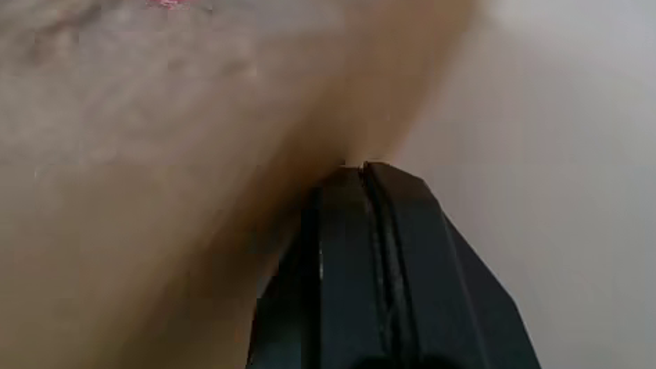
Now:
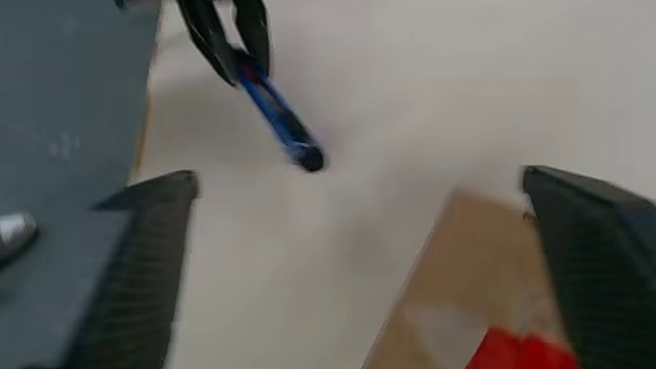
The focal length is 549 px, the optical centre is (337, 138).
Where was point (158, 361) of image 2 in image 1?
on the gripper
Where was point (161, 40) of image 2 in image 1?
out of view
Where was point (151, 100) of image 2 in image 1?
out of view
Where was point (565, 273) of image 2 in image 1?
on the gripper
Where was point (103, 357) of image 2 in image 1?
on the gripper
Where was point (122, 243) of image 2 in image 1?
on the gripper
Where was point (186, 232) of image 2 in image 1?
on the gripper
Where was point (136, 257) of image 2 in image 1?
on the gripper
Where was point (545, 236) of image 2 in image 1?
on the gripper
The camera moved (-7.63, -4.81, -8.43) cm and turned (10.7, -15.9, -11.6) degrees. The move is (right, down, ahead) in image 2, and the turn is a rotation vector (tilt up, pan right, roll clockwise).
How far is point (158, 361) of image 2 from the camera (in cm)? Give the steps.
Match in image 1: it moves with the camera, so can't triangulate
Depth ≈ 8.0 cm
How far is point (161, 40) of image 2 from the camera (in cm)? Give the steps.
Match in image 1: out of view, so can't triangulate
Depth ≈ 38.8 cm
